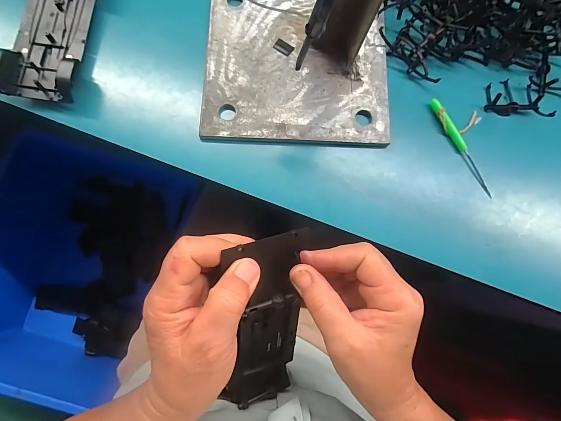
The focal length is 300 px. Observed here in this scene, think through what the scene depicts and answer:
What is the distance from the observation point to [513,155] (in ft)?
1.066

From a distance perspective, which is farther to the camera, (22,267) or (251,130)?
(22,267)

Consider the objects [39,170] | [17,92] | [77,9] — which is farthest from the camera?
[39,170]

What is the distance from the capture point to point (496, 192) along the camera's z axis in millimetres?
315

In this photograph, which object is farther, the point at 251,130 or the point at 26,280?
the point at 26,280

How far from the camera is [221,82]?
0.313 meters

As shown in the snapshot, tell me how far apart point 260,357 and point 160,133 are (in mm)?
241

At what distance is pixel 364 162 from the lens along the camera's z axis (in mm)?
315

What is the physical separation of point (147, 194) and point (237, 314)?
0.938 metres

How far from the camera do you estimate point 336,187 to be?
1.008 ft

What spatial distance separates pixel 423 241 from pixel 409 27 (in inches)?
9.13

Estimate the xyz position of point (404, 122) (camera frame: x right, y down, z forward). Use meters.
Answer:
(0.130, -0.093, 0.320)

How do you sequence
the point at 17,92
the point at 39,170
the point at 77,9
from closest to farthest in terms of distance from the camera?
the point at 17,92 → the point at 77,9 → the point at 39,170

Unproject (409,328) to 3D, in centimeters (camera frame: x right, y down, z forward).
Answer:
(8.4, 7.8, 20.0)

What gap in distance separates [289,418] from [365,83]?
0.326 meters

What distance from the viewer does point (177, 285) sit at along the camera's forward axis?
18.4 cm

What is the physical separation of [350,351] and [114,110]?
12.55 inches

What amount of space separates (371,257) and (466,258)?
15.1cm

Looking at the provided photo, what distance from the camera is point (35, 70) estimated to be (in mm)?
289

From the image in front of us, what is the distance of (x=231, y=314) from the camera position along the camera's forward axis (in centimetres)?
18.0

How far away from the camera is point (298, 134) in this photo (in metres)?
0.306

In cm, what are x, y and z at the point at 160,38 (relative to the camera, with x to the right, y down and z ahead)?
(-13.5, -19.3, 32.8)

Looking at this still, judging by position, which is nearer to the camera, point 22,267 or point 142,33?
point 142,33
